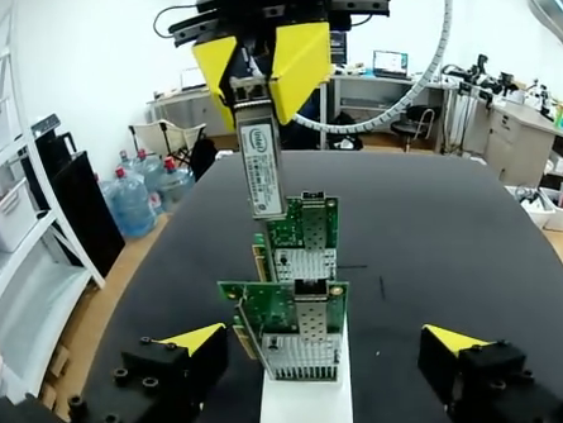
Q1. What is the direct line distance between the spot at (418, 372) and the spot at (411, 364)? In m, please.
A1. 0.012

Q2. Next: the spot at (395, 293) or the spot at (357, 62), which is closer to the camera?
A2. spot at (395, 293)

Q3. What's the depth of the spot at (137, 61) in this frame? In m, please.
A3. 1.983

